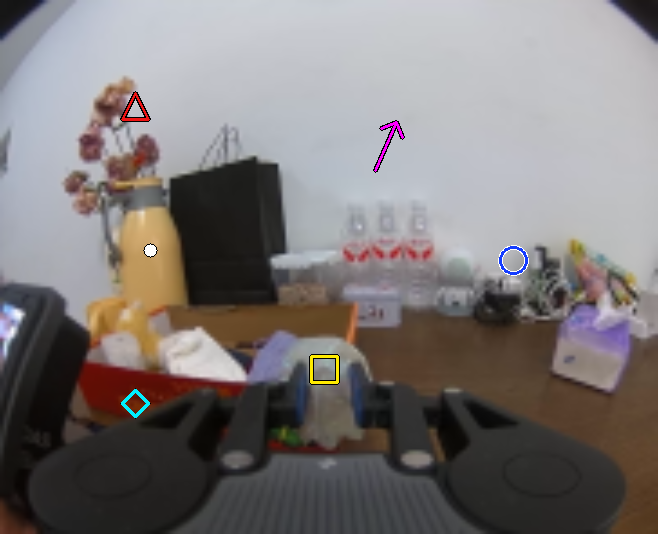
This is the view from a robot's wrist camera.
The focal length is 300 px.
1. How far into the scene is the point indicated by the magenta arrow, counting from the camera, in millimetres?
571 mm.
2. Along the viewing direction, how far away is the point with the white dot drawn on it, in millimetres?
498 mm.
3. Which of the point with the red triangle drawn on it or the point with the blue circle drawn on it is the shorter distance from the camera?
The point with the blue circle drawn on it.
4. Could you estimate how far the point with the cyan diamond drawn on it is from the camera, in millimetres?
258 mm.
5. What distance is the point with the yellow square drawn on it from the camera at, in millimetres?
135 mm.
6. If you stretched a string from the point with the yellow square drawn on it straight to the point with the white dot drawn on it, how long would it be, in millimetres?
506 mm.
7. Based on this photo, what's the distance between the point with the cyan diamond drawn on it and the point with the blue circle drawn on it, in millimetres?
719 mm.
